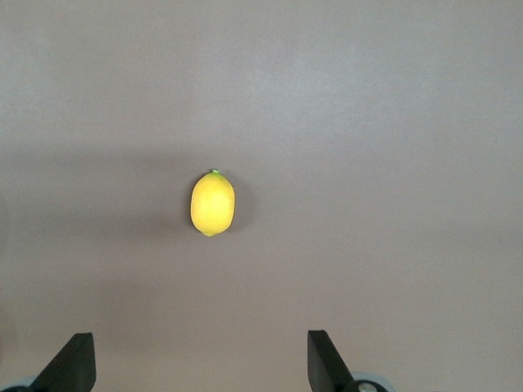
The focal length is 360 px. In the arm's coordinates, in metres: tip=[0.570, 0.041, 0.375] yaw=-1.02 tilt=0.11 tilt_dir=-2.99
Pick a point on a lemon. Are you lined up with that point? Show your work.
Lemon: at (211, 202)
Going straight down, the gripper lands at: (225, 197)
Offset right in the picture ≈ -0.018 m
Offset up in the picture ≈ -0.005 m
Picture right, in the arm's axes = (cos(yaw), sin(yaw)) = (cos(-1.02), sin(-1.02)) = (0.523, -0.852)
Picture up, in the arm's axes = (-sin(yaw), cos(yaw)) = (0.852, 0.523)
Move = offset right · picture right + offset up · picture up = -0.018 · (0.523, -0.852) + (-0.005) · (0.852, 0.523) = (-0.014, 0.013) m
Target = tip + move = (0.570, 0.041) + (-0.014, 0.013) = (0.556, 0.054) m
Length of the move = √((-0.014)² + 0.013²) = 0.019 m
Lined up (within 0.02 m)? 0.019 < 0.02, so yes
